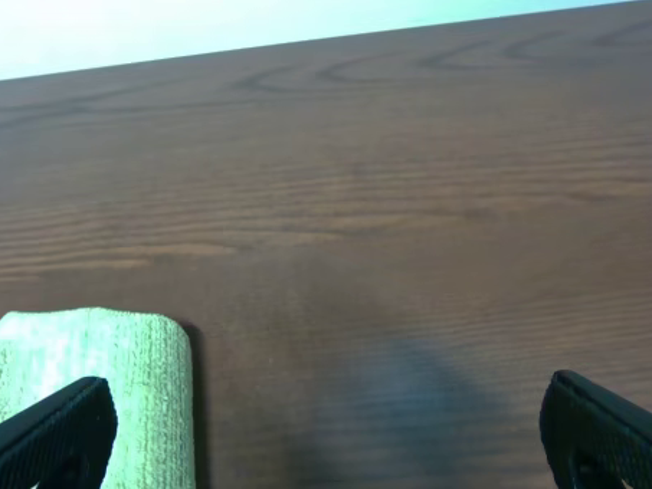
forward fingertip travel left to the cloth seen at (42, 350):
11.2 cm.
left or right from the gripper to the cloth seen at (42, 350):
Left.
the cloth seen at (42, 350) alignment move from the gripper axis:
Left by 13.9 cm and down by 8.5 cm.
